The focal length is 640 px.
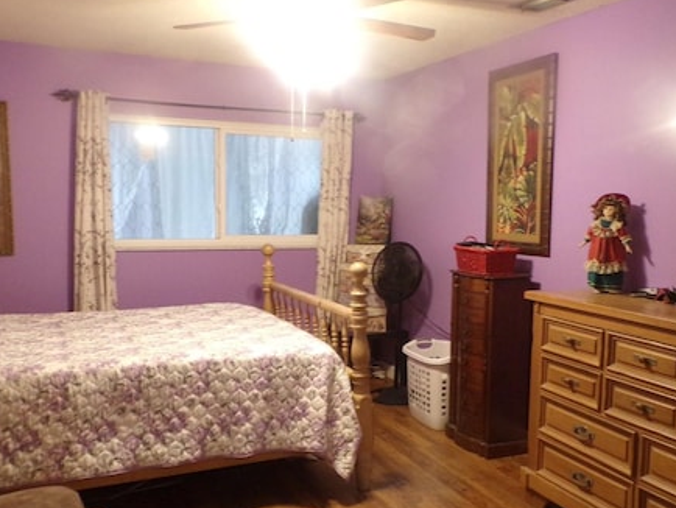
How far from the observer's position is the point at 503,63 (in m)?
3.82

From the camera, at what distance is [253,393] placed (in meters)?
2.75

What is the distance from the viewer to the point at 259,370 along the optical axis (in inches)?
109

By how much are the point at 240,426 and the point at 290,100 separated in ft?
9.39

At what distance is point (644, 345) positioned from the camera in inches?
89.6

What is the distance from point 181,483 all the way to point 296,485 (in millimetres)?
561

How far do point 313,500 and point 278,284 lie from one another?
1.83 m

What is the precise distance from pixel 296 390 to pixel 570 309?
1.23 metres

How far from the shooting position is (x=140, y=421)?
2592 millimetres

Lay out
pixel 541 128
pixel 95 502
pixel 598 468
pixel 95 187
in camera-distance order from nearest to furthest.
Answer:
1. pixel 598 468
2. pixel 95 502
3. pixel 541 128
4. pixel 95 187

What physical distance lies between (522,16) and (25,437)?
2.99m

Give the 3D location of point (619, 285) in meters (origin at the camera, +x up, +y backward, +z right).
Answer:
(-0.15, -2.92, 1.31)

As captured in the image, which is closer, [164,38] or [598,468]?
[598,468]

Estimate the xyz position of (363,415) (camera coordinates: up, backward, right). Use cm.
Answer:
(-76, -297, 12)

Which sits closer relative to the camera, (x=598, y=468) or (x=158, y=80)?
(x=598, y=468)

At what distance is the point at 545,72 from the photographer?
11.5ft

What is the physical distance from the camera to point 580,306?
8.36 ft

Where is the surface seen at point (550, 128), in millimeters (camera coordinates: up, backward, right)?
(689, -3482, 1171)

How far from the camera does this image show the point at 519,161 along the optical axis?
371 cm

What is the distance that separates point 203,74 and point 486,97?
2.02m

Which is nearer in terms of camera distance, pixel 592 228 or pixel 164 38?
pixel 592 228

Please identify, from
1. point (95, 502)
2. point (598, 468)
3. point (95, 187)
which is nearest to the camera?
point (598, 468)

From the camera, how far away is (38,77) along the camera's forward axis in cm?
418
